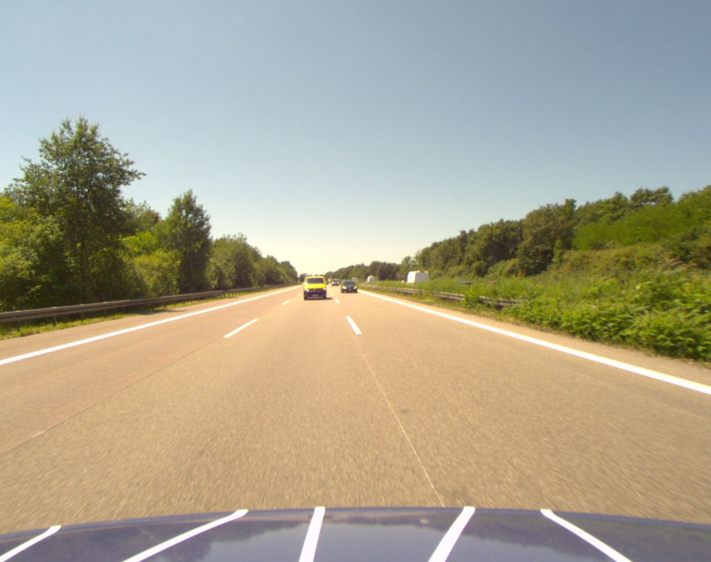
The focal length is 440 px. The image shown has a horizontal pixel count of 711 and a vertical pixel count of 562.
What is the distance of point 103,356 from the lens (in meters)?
9.85

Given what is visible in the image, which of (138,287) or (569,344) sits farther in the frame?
(138,287)

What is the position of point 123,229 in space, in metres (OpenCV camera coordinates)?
(-13.77, -2.99, 24.91)

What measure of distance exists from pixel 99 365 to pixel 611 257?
168 feet

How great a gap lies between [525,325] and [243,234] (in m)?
63.3

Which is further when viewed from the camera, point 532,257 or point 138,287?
point 532,257

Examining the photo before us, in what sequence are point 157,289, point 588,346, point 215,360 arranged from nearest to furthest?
point 215,360 < point 588,346 < point 157,289

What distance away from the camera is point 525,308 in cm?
1489

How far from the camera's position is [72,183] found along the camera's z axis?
2385 cm

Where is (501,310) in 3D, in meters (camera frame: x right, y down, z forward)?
(5.41, 1.13, 17.21)

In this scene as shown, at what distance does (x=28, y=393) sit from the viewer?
662 centimetres

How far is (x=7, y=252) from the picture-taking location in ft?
64.7

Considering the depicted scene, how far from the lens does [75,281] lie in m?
24.9

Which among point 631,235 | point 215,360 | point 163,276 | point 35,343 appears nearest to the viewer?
point 215,360

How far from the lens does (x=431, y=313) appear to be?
20.1 meters

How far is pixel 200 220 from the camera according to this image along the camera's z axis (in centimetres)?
4641

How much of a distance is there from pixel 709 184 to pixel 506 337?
58.5 m

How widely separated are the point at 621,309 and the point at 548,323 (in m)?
3.08

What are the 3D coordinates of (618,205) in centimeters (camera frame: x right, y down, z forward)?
(4076, -1178, 7330)

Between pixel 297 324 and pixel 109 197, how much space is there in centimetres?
1547

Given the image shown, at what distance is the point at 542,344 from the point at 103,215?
76.2 ft

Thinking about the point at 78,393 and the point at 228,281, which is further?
the point at 228,281

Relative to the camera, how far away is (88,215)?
76.2ft
